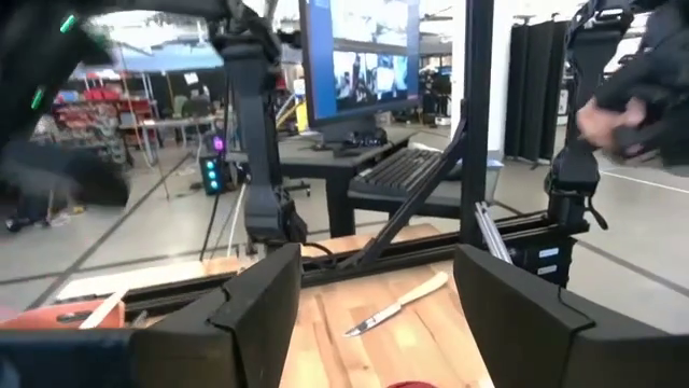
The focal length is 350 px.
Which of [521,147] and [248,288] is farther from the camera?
[521,147]

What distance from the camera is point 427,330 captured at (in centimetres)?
48.3

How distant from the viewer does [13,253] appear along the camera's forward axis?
9.422ft

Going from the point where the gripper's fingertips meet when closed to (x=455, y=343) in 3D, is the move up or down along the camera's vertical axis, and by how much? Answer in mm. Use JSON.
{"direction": "down", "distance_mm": 172}

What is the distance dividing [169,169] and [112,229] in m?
1.611

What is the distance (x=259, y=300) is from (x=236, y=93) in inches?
19.68

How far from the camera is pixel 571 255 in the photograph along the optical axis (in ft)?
2.364

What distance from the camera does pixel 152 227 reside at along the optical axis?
10.537ft

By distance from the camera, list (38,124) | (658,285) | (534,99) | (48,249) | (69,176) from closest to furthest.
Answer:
1. (69,176)
2. (38,124)
3. (658,285)
4. (48,249)
5. (534,99)

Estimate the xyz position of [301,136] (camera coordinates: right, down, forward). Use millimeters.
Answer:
(-167, -223, 1281)

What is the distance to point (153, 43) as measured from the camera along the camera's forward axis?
13.430 ft

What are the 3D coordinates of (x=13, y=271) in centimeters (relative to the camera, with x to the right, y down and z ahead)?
(-250.3, 55.3, 258.6)

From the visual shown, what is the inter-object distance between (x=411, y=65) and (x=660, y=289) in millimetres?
1782

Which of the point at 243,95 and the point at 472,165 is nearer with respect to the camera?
the point at 243,95

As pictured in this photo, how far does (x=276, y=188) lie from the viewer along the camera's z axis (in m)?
0.562

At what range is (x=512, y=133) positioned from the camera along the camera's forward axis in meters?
4.157

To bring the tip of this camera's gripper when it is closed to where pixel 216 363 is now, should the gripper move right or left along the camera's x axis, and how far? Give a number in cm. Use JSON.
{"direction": "left", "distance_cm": 3.0}

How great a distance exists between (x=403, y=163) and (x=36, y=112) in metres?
0.881

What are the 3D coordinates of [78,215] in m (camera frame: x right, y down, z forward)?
(-2.898, 0.192, 3.708)

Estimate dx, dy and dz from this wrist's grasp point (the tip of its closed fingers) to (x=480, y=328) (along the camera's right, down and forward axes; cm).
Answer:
(2.4, 1.5, -2.0)

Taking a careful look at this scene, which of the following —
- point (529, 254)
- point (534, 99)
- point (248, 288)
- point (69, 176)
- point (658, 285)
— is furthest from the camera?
point (534, 99)

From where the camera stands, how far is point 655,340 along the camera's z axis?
4.5cm

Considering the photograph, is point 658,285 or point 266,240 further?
point 658,285

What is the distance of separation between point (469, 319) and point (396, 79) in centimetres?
121.2

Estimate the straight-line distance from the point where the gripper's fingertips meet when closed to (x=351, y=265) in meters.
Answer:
0.521

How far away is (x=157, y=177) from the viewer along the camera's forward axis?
464.2cm

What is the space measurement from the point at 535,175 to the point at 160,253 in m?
3.790
